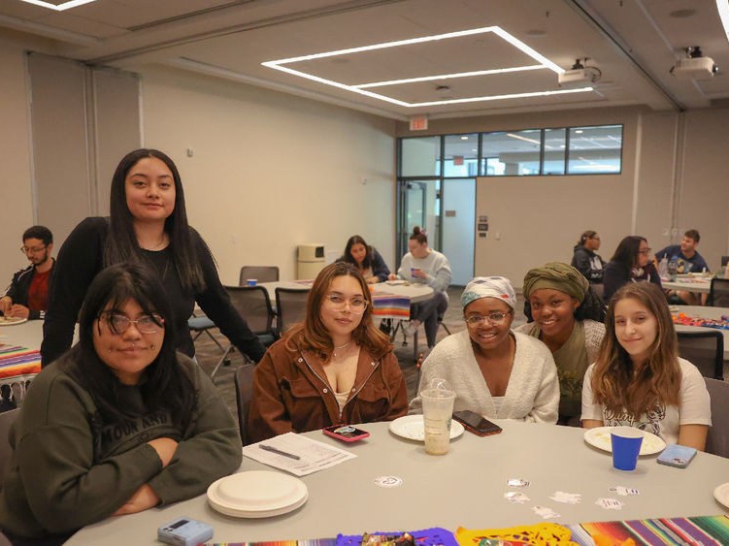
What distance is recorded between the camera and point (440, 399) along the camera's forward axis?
1744mm

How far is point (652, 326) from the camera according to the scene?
2.20 meters

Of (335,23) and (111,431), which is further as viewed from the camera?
(335,23)

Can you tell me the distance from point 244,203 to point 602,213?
648 centimetres

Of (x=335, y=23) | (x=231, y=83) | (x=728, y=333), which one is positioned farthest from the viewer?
(x=231, y=83)

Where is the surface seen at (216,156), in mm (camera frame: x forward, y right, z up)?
(8766, -2154, 1699)

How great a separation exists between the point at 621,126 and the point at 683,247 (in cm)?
359

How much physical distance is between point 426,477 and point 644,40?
6414 mm

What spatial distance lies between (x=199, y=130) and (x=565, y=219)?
6.86 meters

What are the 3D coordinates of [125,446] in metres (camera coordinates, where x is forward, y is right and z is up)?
(1.52, -0.61, -0.44)

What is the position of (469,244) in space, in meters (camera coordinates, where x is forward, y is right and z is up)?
(12.70, 2.20, 0.59)

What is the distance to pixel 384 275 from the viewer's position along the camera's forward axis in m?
6.96

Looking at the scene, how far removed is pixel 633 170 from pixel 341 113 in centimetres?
535

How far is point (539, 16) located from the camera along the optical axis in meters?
5.57

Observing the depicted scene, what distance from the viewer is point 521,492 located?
1534 mm

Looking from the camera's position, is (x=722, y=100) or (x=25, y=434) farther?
(x=722, y=100)

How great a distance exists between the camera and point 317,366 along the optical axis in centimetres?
228

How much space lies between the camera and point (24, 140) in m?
6.53

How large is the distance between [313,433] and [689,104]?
10287mm

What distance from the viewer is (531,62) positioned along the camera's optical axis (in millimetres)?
7587

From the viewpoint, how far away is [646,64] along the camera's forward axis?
756 cm

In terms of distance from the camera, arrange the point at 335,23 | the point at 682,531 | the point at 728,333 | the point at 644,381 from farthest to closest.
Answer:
the point at 335,23 > the point at 728,333 > the point at 644,381 > the point at 682,531
